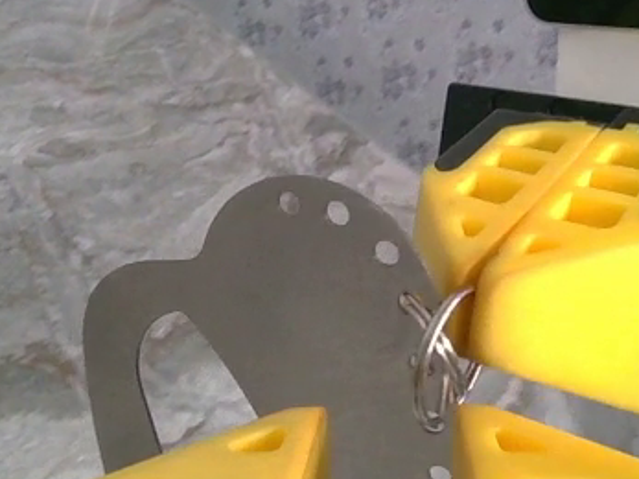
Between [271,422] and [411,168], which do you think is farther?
[411,168]

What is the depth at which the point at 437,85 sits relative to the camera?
745 mm

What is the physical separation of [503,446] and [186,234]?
18.21 inches

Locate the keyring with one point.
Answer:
(435, 356)

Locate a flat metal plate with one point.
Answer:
(275, 286)

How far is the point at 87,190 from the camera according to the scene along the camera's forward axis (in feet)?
1.698

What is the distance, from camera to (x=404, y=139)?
0.789 meters

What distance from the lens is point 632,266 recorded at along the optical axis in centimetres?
11.2

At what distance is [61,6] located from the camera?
0.651m

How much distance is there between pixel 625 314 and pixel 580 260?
0.041ft

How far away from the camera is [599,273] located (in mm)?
112

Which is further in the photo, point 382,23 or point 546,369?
point 382,23

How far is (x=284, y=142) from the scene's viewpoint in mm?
653

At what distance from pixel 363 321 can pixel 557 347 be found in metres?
0.032

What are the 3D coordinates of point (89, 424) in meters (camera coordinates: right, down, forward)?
(-0.122, 0.098, 0.406)

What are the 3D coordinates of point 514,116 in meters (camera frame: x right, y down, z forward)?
(0.045, -0.028, 0.163)

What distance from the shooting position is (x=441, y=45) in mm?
722

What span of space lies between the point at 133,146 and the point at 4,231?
0.431 ft

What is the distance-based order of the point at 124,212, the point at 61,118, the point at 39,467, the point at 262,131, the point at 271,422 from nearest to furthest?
the point at 271,422
the point at 39,467
the point at 124,212
the point at 61,118
the point at 262,131
